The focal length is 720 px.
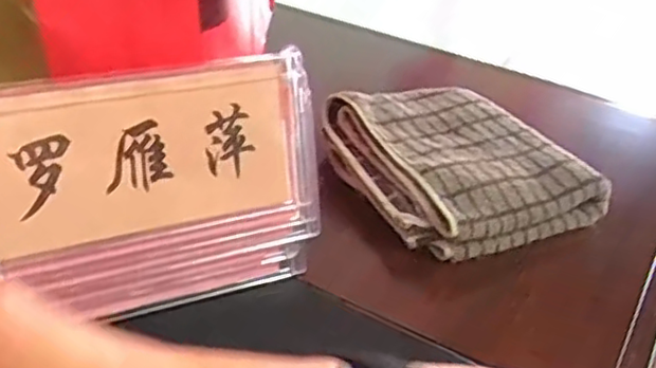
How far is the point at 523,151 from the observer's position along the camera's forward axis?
578 mm

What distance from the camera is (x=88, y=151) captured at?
40.8 cm

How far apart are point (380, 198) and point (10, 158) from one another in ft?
0.869

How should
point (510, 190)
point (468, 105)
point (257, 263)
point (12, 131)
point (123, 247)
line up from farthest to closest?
point (468, 105), point (510, 190), point (257, 263), point (123, 247), point (12, 131)

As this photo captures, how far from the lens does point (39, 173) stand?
39.9 centimetres

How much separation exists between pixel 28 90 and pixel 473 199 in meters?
0.304

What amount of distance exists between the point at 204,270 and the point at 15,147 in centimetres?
14.2

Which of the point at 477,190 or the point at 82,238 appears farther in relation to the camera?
the point at 477,190

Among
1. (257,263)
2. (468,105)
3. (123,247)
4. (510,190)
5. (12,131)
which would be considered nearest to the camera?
(12,131)

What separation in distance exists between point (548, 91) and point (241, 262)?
42.7 cm

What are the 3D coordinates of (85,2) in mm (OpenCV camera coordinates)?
(-149, -111, 445)

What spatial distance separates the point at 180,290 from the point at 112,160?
0.102 m

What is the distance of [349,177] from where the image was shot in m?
0.590

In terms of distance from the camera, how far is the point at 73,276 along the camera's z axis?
424 mm

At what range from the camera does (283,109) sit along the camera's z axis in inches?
17.84

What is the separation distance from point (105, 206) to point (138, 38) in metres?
0.113

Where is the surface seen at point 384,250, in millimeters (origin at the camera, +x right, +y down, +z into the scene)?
(43, 50, 544)

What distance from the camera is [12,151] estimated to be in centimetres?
38.9

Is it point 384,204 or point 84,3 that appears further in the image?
point 384,204

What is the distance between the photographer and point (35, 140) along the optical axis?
0.394 meters

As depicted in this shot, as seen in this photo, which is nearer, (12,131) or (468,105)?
(12,131)

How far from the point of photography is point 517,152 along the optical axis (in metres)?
0.576

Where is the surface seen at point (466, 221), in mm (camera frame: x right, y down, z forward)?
(97, 26, 506)
